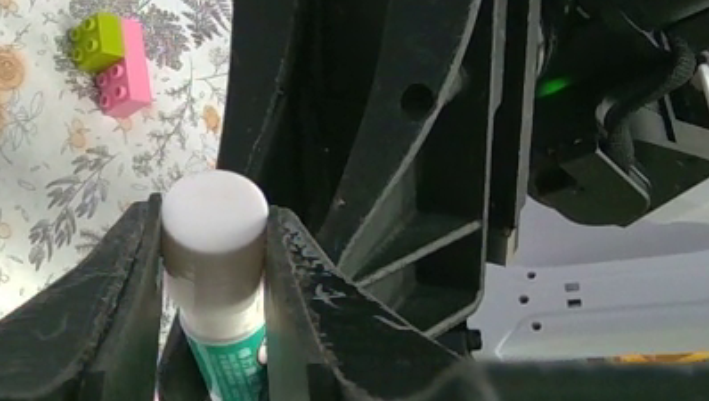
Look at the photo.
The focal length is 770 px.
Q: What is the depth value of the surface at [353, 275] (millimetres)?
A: 176 millimetres
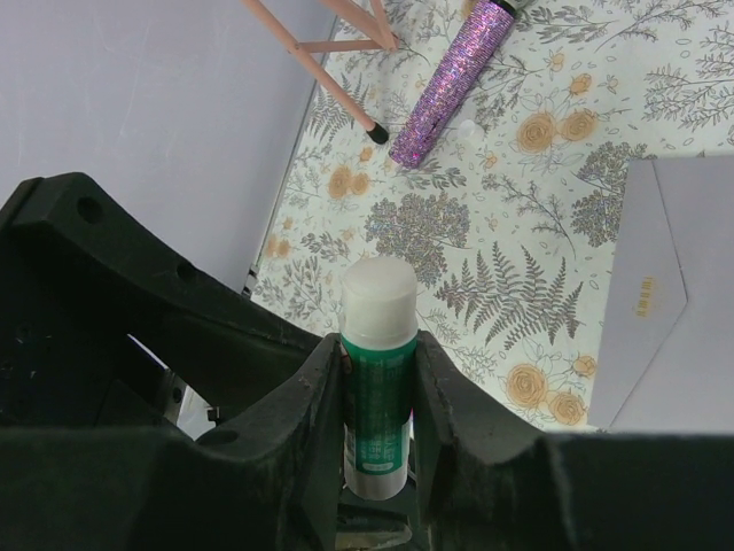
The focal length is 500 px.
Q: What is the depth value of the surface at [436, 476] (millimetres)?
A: 82 millimetres
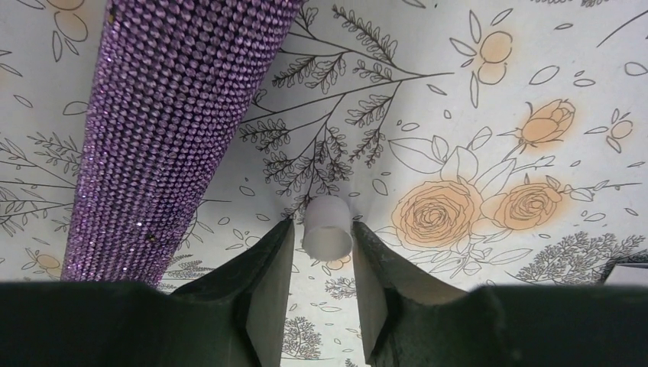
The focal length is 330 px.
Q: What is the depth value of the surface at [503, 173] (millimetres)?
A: 135 millimetres
